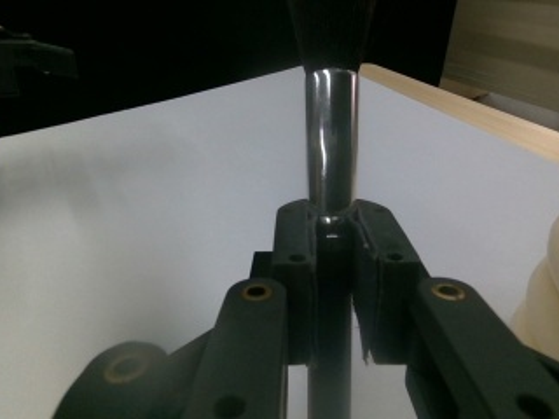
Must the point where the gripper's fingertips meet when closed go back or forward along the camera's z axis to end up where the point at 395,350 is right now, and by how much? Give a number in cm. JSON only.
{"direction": "back", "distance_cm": 3.6}

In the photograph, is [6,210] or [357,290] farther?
[6,210]

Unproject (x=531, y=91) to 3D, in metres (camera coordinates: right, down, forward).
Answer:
(0.964, -0.451, 1.390)

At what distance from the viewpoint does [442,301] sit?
0.064 metres

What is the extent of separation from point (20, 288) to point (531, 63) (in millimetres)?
1668

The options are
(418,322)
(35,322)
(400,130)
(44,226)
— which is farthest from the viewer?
(400,130)

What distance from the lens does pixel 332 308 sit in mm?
91

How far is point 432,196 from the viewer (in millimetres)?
323

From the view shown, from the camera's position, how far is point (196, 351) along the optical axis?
0.065m

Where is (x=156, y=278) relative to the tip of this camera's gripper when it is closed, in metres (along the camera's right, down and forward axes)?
(-0.103, 0.044, 0.167)

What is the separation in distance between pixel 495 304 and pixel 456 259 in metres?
0.042

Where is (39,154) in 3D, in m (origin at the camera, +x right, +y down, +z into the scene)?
(-0.285, -0.066, 0.463)

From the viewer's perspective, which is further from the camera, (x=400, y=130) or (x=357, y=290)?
(x=400, y=130)

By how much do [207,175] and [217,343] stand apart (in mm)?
340

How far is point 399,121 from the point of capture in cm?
44.1

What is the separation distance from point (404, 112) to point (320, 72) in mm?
416

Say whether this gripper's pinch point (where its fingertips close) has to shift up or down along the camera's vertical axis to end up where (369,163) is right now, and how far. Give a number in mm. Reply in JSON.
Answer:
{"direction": "up", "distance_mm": 53}

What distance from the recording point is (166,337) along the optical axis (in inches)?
9.34

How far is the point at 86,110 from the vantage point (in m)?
0.808

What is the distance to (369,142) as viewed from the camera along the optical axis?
408 mm

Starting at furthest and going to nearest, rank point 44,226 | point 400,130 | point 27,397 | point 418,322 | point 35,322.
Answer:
1. point 400,130
2. point 44,226
3. point 35,322
4. point 27,397
5. point 418,322

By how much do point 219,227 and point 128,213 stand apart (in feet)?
0.297

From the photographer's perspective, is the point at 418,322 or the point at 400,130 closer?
the point at 418,322

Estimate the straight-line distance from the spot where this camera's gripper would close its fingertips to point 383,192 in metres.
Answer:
0.236

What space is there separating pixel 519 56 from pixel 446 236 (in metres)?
1.481

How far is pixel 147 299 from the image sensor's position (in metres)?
0.264

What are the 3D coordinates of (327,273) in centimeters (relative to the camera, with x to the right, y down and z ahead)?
(1.2, 1.5, 9.2)
